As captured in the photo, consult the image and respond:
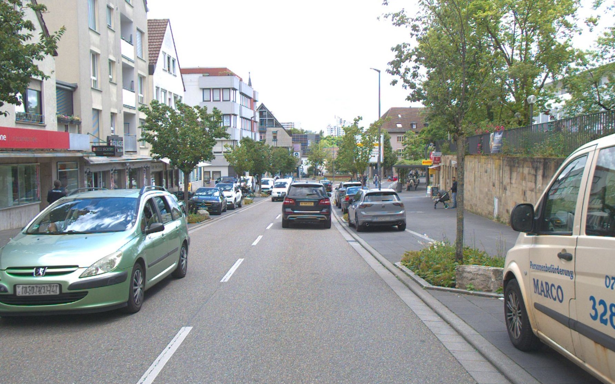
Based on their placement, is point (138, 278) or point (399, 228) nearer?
point (138, 278)

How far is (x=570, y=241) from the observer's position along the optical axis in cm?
416

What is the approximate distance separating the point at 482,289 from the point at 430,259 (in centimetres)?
180

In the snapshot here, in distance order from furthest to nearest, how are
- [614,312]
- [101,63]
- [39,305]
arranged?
[101,63] → [39,305] → [614,312]

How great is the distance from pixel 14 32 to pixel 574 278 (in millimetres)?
9280

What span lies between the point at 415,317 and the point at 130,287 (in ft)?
11.5

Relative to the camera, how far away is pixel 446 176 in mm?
39641

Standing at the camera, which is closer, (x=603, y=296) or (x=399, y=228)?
(x=603, y=296)

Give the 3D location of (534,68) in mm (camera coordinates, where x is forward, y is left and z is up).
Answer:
(32149, -13149, 6824)

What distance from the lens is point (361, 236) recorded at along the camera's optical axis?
17488 mm

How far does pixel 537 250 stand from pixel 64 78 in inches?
1007

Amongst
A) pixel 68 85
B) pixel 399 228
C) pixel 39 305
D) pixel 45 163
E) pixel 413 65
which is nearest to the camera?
pixel 39 305

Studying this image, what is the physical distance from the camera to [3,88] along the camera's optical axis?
943 centimetres

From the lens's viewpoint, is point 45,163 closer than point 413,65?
No

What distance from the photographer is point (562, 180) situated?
4619 millimetres

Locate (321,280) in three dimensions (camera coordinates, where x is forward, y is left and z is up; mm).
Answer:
(9402, -234, -1421)

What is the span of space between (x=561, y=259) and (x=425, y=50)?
7353 millimetres

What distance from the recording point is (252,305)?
286 inches

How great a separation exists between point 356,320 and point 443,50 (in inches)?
232

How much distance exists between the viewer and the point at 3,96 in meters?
8.80

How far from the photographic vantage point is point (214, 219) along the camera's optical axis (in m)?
27.2

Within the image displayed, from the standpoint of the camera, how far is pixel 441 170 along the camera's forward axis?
4213 cm

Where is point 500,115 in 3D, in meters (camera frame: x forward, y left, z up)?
(35.95, -12.49, 4.71)
